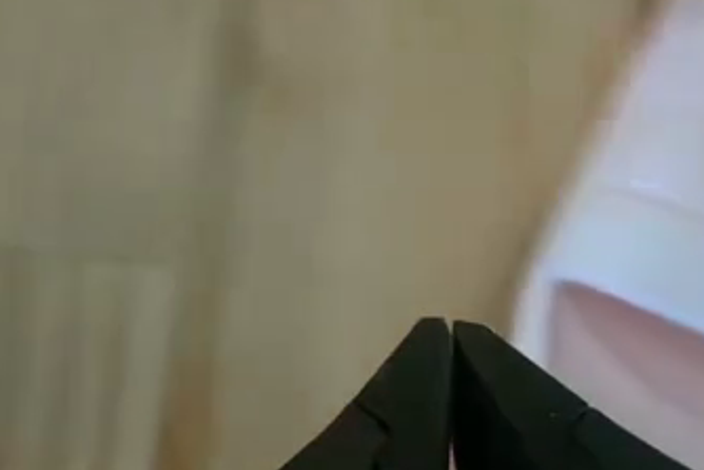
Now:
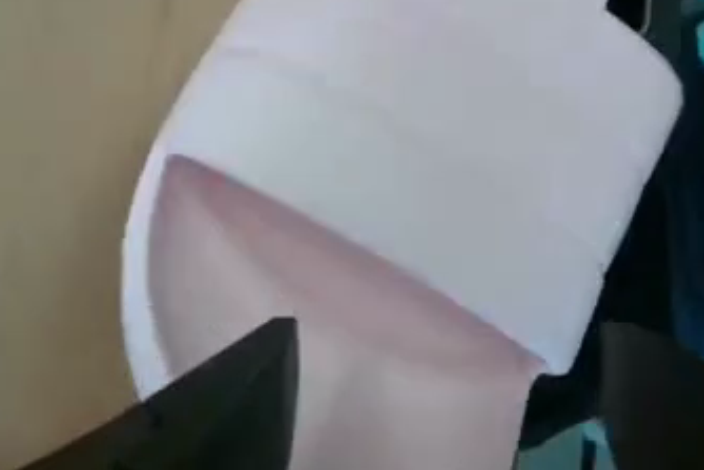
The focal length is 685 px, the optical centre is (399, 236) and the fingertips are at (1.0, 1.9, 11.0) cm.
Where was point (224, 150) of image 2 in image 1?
[604, 272]
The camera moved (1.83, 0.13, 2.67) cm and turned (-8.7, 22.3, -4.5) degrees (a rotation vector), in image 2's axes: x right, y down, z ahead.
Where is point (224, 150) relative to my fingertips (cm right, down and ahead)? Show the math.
In image 1: (604, 272)
Lens distortion: small
Corrected for the turn = (604, 272) rotated by (8.7, -22.3, 4.5) degrees = (332, 172)
Shift in x = 332 − 224 = 108 px
Pixels from centre = 332 − 399 = -67 px
Depth = (focal length × move right − pixels from centre × move ahead) / shift = (685 × 1.83 − (-67) × 2.67) / 108 = (1253.55 − (-178.89)) / 108 = 1432.44 / 108 = 13.3 cm
Right of the camera = (x − centre x) × depth / focal length = (224 − 399) × 13.3 / 685 = -3.4 cm
Down from the camera = (y − centre y) × depth / focal length = (150 − 236) × 13.3 / 685 = -1.7 cm
Offset = (right, down, depth) − fingertips = (-3.4, -1.7, 13.3) − (1.0, 1.9, 11.0) = (-4.4, -3.6, 2.3) cm
Would the fingertips close on that exact spot? no
